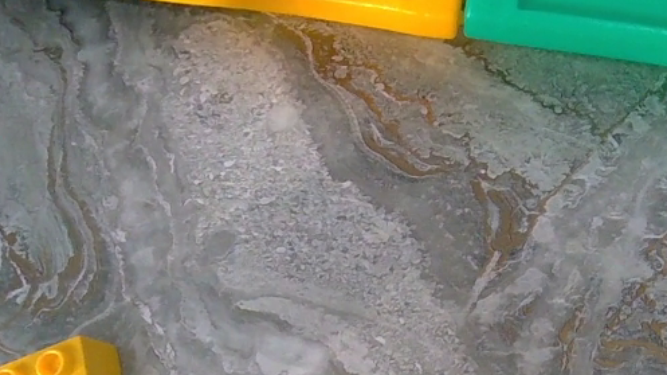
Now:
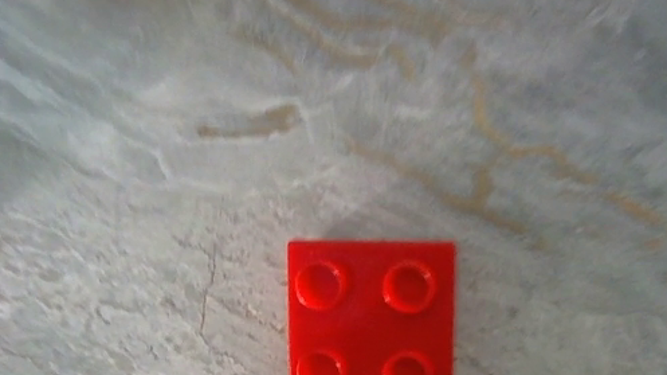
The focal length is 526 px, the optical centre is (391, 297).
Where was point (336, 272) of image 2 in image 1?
out of view
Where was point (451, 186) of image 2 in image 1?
out of view
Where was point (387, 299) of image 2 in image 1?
out of view
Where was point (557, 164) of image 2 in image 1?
out of view
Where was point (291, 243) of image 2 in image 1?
out of view
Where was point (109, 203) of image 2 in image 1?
out of view
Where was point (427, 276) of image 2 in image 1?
out of view
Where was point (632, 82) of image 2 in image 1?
out of view
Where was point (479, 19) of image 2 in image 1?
out of view
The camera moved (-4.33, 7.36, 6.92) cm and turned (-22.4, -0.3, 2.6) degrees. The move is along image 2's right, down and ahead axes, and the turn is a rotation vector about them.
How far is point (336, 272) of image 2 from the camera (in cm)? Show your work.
In image 1: out of view, so can't triangulate
Depth: about 9.3 cm
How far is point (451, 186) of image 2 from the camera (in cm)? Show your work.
In image 1: out of view, so can't triangulate
Depth: about 11.1 cm
